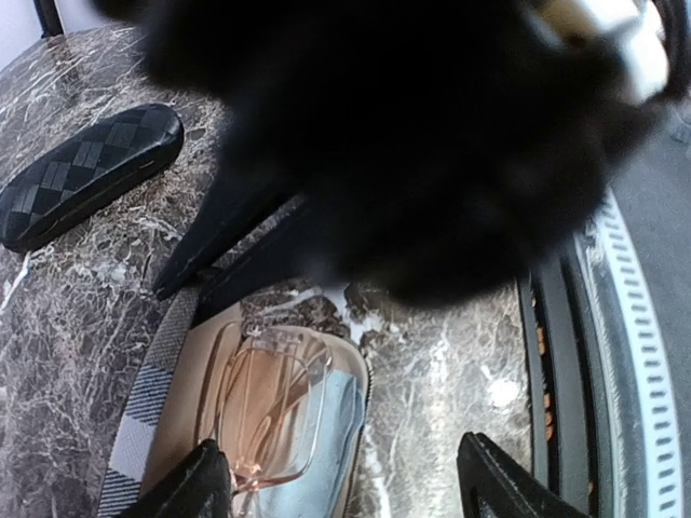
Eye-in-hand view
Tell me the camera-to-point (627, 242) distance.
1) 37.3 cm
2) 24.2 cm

2)

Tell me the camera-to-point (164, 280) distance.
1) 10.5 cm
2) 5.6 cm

1)

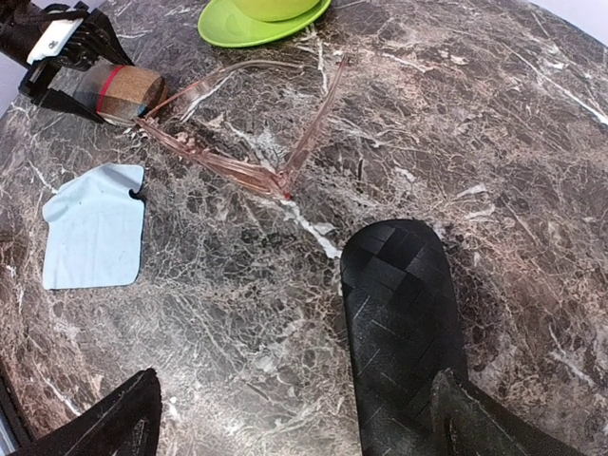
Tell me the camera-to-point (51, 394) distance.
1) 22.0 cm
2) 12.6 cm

1)

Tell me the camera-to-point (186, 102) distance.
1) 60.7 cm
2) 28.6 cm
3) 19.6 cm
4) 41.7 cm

2)

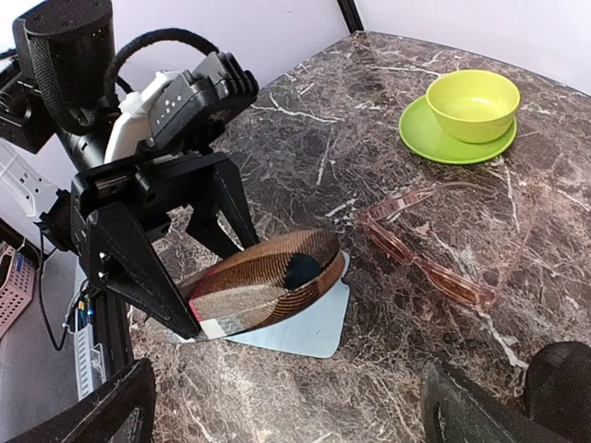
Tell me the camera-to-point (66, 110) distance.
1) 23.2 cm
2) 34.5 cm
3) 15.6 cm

3)

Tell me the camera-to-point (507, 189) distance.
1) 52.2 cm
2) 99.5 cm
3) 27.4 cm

3)

